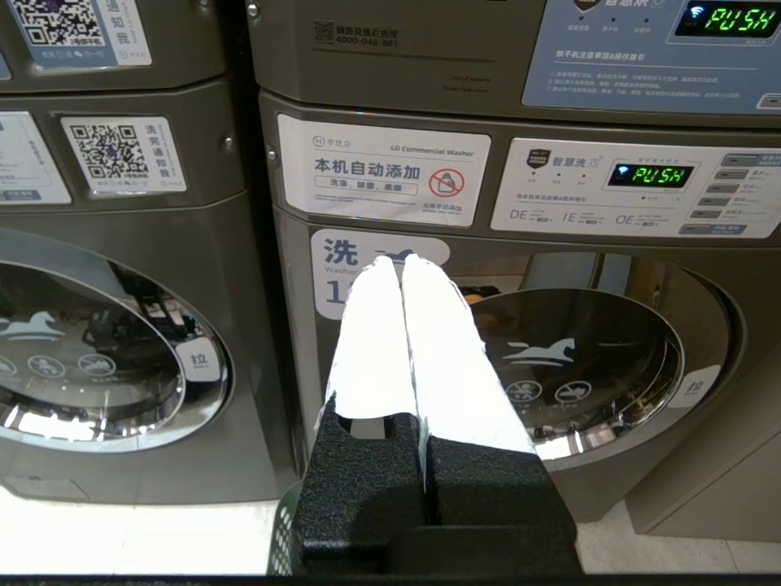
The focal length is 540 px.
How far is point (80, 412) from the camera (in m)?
0.91
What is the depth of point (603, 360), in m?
0.75
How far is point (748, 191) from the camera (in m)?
0.49
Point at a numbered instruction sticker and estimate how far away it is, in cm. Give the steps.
Position in the image: (363, 172)
Endpoints: (282, 162), (480, 182)
Apparent size = sqrt((480 - 282)**2 + (182 - 162)**2) = 199 px
Real size ~ 18.9 cm
Distance from the camera = focal length * real size / apparent size = 540 * 18.9 / 199 = 51.3 cm
